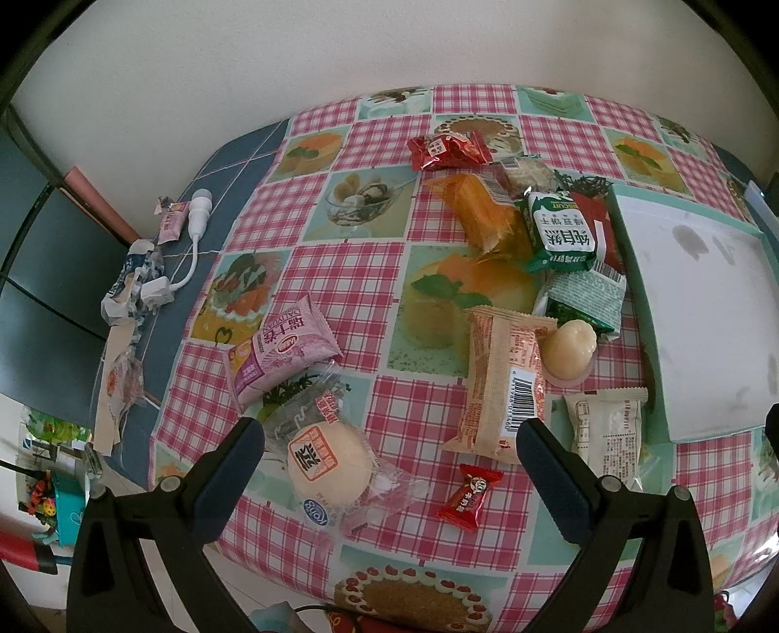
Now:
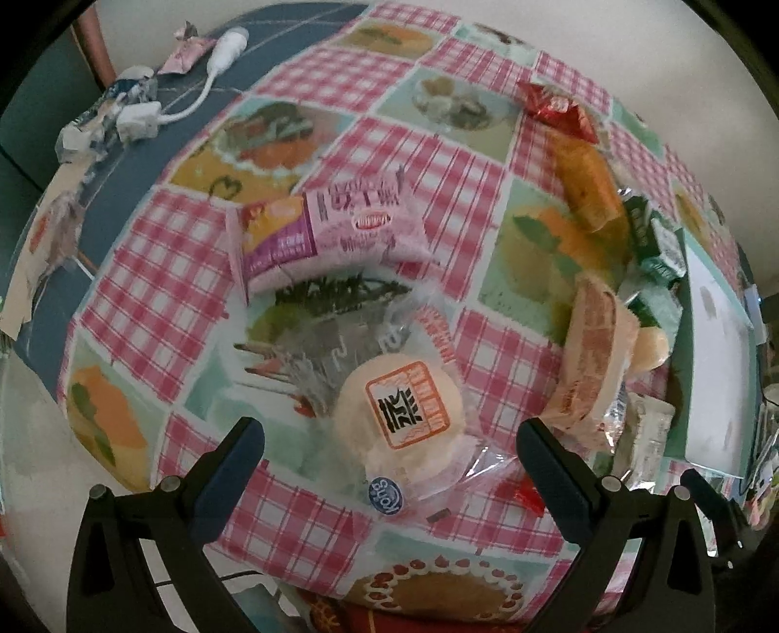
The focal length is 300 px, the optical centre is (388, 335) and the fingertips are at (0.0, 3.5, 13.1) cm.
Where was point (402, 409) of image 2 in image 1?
[307, 456]
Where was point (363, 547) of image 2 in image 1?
[332, 557]
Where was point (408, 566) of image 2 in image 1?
[366, 572]
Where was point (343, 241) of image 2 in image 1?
[275, 362]
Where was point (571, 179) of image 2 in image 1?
[462, 217]
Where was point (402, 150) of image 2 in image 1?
[322, 266]
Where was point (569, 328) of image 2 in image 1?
[469, 362]
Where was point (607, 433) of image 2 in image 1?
[513, 447]
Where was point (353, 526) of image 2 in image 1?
[322, 541]
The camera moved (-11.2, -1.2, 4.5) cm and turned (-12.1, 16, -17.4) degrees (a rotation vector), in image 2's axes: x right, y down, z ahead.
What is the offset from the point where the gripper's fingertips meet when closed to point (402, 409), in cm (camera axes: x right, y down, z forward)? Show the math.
In image 1: (307, 456)
Lens distortion: small
With the camera's turn undone = (307, 456) rotated by (12.1, -16, 17.4) degrees = (188, 354)
Disparity in x = 188 - 402 = -214 px
Pixels from centre = 188 - 388 = -200 px
Depth = (focal length * move right - pixels from centre * move ahead) / disparity = (300 * (-11.2) - (-200) * 4.5) / (-214) = (-3360 - (-900)) / (-214) = -2460 / (-214) = 11.5 cm
Right of the camera = (x - centre x) * depth / focal length = (402 - 388) * 11.5 / 300 = 0.5 cm
Down from the camera = (y - centre y) * depth / focal length = (409 - 335) * 11.5 / 300 = 2.8 cm
Offset = (right, down, depth) - fingertips = (0.5, 2.8, 11.5) - (0.0, 3.5, 13.1) = (0.5, -0.7, -1.6) cm
Between the fingers? yes
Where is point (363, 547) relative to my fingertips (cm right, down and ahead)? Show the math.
In image 1: (332, 557)
Lens distortion: too large to triangulate
Depth ≈ 12.2 cm
Right of the camera ≈ -1.2 cm
Down from the camera ≈ 10.6 cm
Offset = (right, down, depth) - fingertips = (-1.2, 10.6, 12.2) - (0.0, 3.5, 13.1) = (-1.2, 7.1, -0.9) cm
Between the fingers? no
